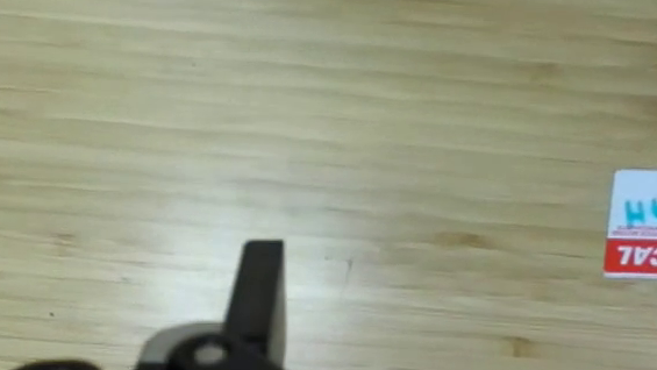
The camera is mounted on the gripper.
How far does the camera sit from the surface at (394, 192), in centimeters? Format: JSON Answer: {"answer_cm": 27.8}
Camera distance of the surface at (465, 279), in centimeters? Format: JSON Answer: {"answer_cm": 28.7}
how far away is the surface at (233, 214) from the camera in this shot
Report lengths in centimeters. Format: JSON Answer: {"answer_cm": 28.3}
Camera distance of the surface at (519, 182), in centimeters? Format: JSON Answer: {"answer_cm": 27.5}
